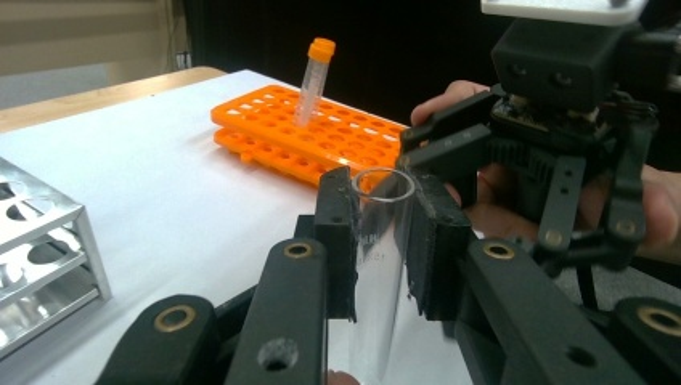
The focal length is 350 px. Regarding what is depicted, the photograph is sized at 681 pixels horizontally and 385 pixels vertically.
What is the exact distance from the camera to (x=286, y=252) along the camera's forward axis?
7.2 cm

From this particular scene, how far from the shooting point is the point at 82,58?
1.410m

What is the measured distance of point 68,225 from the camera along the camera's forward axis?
0.191 meters

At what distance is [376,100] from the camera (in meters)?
1.194

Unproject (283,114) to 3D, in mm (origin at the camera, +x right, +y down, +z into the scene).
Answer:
(-62, -85, 382)

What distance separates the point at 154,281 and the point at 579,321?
0.829 ft

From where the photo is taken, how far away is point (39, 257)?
0.614 feet

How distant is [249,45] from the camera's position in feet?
4.570

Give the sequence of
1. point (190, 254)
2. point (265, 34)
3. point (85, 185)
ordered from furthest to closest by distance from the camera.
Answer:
point (265, 34)
point (85, 185)
point (190, 254)

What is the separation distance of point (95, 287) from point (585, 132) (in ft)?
0.916

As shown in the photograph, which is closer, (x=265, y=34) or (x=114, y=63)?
(x=265, y=34)

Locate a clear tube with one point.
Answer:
(378, 265)

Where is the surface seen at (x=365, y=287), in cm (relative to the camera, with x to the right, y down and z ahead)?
(0.7, 2.5, 9.3)

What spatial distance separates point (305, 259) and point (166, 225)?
0.256 meters

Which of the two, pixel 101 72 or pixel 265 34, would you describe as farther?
pixel 101 72

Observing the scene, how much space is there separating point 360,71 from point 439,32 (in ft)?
0.949

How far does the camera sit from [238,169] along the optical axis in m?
0.369

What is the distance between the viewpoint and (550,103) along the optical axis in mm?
164
